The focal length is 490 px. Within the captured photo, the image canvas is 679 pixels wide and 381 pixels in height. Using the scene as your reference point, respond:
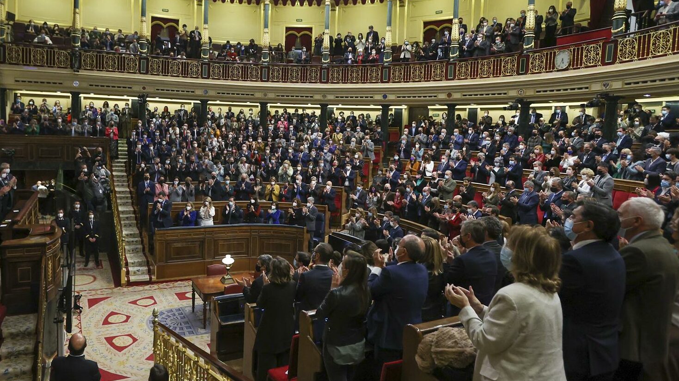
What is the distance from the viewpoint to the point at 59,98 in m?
20.8

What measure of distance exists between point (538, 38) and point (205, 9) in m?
14.2

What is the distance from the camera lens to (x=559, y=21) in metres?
18.1

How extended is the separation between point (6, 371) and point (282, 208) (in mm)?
8596

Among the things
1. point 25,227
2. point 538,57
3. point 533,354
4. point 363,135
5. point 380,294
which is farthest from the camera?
point 363,135

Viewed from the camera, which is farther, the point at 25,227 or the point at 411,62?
the point at 411,62

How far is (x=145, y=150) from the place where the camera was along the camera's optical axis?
48.0ft

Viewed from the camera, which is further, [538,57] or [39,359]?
[538,57]

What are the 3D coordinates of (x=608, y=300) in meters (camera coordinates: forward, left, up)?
(2.58, -1.38, -0.57)

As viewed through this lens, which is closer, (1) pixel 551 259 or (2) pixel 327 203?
(1) pixel 551 259

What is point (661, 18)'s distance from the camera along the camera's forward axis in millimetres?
11839

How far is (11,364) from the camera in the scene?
17.4ft

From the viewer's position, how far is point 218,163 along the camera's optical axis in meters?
14.6

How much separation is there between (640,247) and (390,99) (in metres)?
17.8

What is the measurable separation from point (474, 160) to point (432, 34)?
12.6 metres

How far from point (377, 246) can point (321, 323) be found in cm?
116

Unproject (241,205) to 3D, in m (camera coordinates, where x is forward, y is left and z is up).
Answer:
(13.12, 2.69, -0.40)

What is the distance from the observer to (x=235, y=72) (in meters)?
21.0

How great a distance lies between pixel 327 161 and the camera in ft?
49.6

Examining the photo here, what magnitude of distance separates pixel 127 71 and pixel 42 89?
124 inches

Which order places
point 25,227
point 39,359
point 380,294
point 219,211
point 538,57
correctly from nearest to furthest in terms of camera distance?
point 380,294 → point 39,359 → point 25,227 → point 219,211 → point 538,57

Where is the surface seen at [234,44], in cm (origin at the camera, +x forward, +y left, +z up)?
(2470, 543, 750)

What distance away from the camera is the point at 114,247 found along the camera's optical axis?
12.7m
